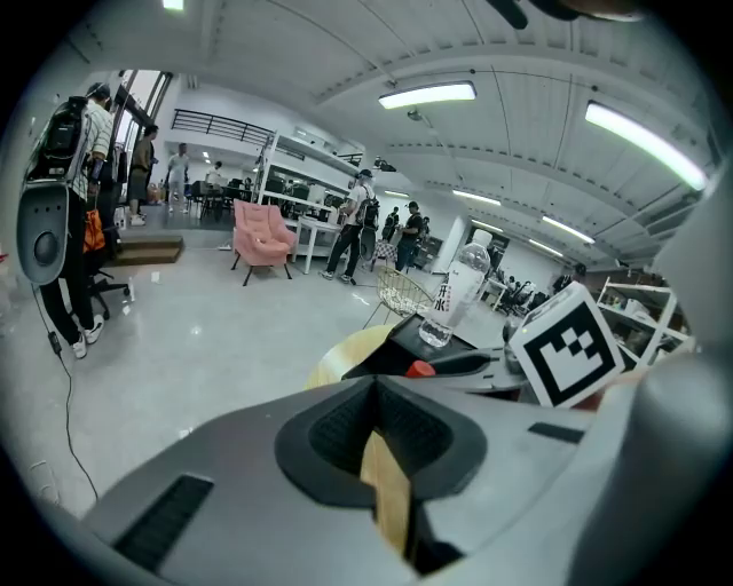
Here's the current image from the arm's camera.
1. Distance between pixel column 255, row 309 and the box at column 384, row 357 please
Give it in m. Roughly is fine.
Approximately 1.5 m.
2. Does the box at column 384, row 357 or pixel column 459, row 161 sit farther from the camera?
That would be pixel column 459, row 161.
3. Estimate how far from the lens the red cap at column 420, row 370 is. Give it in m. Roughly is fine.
0.2 m from the camera.
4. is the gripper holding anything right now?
No, nothing appears to be held in the gripper.
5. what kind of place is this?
It's a large, bright indoor workspace with people, shelves and desks, and a shiny pale floor.
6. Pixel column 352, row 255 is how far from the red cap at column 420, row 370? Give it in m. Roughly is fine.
roughly 2.4 m
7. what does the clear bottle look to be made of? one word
Plastic
